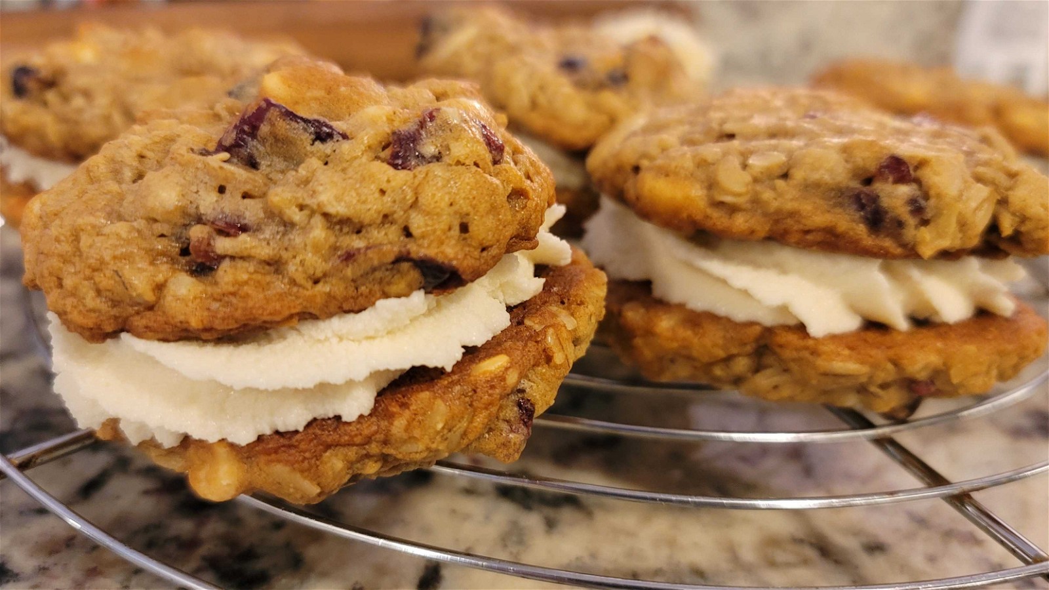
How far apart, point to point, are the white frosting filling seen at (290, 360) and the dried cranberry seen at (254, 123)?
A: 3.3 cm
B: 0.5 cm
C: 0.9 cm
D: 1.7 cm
A
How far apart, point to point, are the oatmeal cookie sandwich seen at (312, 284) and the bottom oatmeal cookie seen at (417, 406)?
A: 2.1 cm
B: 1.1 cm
A
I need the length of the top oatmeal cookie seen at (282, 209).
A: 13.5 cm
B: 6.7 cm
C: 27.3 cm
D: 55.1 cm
B
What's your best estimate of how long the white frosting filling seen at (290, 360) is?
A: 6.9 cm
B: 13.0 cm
A
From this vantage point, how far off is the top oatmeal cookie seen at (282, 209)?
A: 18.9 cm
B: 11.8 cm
B
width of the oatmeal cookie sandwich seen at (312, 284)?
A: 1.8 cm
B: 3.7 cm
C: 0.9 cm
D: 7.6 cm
D
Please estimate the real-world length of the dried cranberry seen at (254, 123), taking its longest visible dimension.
1.9 cm
